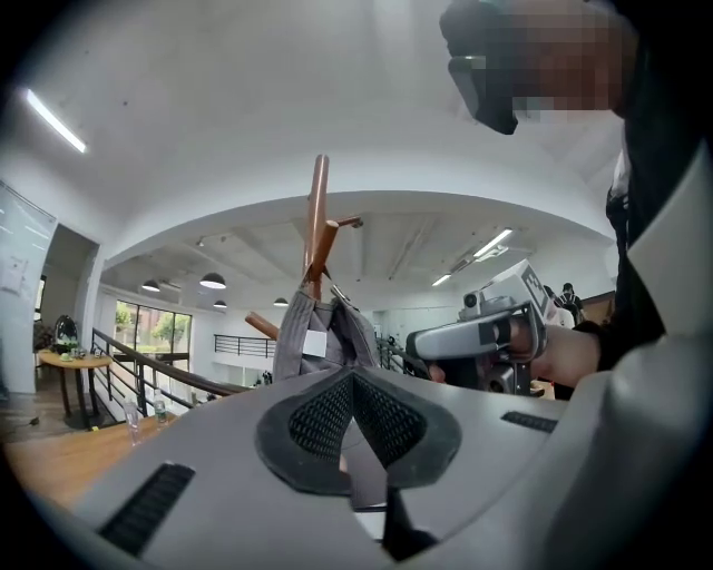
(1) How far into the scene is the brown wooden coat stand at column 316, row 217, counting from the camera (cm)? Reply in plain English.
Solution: The depth of the brown wooden coat stand at column 316, row 217 is 29.6 cm.
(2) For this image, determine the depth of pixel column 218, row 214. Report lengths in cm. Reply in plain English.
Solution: The range from the camera to pixel column 218, row 214 is 105.0 cm.
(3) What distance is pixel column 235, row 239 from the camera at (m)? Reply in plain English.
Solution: In this image, the depth of pixel column 235, row 239 is roughly 3.797 m.
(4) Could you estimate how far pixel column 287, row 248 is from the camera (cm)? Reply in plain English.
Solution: Pixel column 287, row 248 appears at a camera distance of 465.5 cm.
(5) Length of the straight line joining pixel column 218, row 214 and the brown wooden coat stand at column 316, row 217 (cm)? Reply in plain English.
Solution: Pixel column 218, row 214 and the brown wooden coat stand at column 316, row 217 are 130.7 cm apart.
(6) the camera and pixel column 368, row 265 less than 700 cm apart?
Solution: yes
